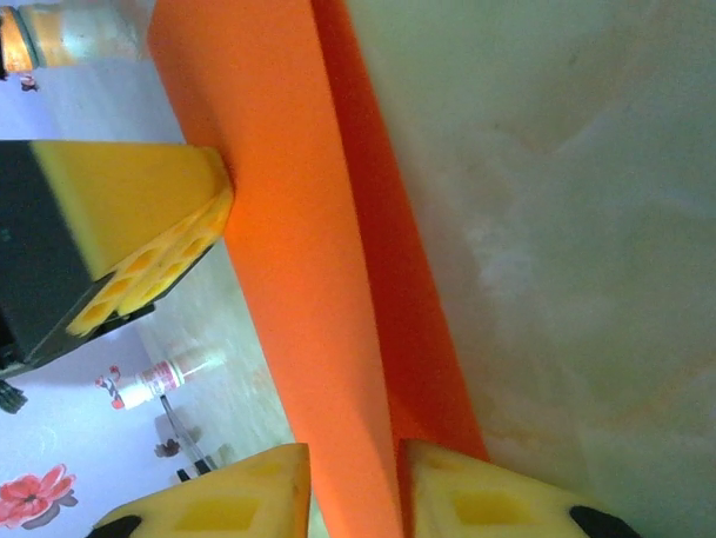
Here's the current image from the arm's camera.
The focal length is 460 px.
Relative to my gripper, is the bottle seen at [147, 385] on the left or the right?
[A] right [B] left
B
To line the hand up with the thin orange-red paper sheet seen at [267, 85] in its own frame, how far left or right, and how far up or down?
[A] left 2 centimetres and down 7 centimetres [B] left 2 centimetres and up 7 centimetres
B
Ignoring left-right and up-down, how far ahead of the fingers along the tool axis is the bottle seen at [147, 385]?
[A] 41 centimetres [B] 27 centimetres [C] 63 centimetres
B
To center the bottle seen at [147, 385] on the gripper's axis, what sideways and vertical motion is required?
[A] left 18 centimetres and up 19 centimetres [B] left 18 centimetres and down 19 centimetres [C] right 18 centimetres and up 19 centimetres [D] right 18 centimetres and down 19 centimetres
B
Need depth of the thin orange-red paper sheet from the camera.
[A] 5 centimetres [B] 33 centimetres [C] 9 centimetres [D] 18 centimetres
C
